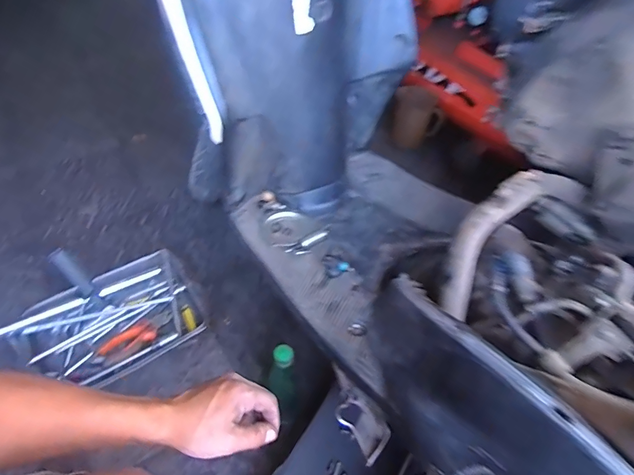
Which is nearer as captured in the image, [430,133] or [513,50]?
[513,50]

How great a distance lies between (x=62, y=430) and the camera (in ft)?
1.196

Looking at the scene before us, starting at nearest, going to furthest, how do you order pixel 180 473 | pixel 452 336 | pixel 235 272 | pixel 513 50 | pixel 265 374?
pixel 452 336
pixel 513 50
pixel 180 473
pixel 265 374
pixel 235 272

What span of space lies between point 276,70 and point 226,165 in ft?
0.579

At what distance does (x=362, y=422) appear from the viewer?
21.21 inches

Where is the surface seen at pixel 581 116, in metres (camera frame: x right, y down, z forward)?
(0.280, -0.129, 0.448)

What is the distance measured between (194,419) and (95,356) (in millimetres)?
474

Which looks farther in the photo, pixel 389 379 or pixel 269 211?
pixel 269 211

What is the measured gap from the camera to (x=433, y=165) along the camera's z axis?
1243 millimetres

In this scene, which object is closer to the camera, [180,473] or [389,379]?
[389,379]

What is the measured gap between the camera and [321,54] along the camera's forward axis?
2.000ft

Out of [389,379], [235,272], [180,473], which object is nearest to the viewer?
[389,379]

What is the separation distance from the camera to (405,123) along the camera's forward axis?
1204 mm

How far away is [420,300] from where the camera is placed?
45.8 centimetres

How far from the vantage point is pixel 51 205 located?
3.399 ft

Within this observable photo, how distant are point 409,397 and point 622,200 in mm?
305

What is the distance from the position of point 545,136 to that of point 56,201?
44.41 inches

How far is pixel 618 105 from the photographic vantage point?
419 mm

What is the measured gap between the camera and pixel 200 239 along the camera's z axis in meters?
1.012

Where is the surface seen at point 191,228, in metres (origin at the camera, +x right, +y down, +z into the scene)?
(-0.333, -0.026, 1.033)

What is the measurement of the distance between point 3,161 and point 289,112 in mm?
1022

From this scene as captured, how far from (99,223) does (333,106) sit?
0.714 metres

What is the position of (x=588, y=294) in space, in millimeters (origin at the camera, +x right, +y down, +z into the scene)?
(255, 54, 397)
